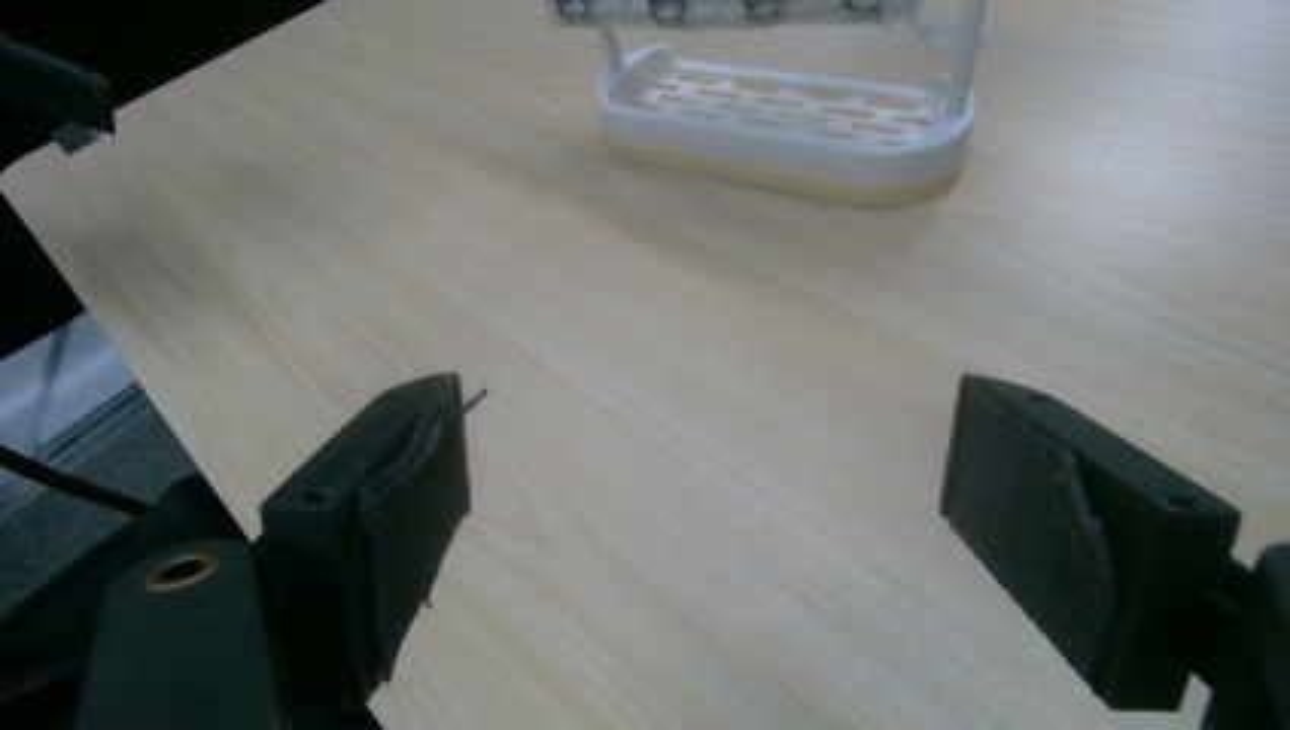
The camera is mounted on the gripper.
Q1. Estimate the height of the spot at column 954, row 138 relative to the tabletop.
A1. 1.0 inches

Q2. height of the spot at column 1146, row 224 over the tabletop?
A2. 0.0 inches

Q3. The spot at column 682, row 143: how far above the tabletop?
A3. 0.6 inches

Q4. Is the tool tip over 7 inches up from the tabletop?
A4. Nope

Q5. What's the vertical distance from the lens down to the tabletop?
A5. 7.1 inches

